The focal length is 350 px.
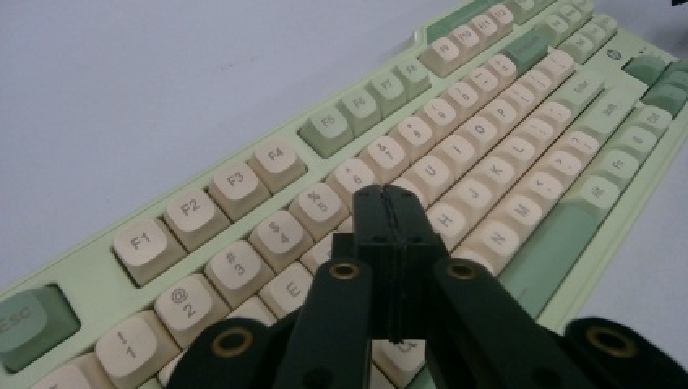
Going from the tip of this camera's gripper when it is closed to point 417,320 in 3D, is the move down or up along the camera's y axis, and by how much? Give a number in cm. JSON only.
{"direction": "down", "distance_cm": 2.0}

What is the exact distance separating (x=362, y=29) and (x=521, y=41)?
0.111 meters

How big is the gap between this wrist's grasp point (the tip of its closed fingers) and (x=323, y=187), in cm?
3.2

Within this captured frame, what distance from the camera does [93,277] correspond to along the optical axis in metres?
0.119

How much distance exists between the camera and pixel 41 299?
0.106 meters

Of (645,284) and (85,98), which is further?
(85,98)

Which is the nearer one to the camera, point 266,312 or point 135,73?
point 266,312

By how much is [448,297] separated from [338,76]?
195 millimetres

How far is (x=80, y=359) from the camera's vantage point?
10.1cm

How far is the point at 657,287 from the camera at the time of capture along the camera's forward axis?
0.529 ft

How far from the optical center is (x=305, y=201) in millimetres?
134

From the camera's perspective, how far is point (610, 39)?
232 mm

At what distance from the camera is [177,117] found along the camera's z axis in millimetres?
201

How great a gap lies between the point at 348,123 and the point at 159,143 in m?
0.108

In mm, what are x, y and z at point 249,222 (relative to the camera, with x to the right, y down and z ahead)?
(-36, 11, 134)

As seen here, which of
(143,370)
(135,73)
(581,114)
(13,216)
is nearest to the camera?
(143,370)

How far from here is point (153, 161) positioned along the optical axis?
7.21 inches

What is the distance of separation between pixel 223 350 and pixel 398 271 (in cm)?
3.7

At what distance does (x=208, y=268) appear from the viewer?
120 millimetres

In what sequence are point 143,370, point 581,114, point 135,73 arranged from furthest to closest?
point 135,73 > point 581,114 > point 143,370

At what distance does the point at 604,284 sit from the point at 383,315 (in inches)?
5.51

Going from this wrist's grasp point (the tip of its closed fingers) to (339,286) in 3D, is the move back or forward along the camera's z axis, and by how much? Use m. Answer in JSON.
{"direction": "back", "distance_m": 0.049}

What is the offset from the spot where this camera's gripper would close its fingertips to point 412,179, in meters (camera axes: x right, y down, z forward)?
(0.019, -0.014, 0.036)

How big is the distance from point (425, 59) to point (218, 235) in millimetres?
142

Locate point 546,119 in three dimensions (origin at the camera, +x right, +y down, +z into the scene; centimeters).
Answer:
(10.3, -3.9, 17.9)

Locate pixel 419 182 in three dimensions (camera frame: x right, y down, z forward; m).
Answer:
(0.032, -0.005, 0.149)
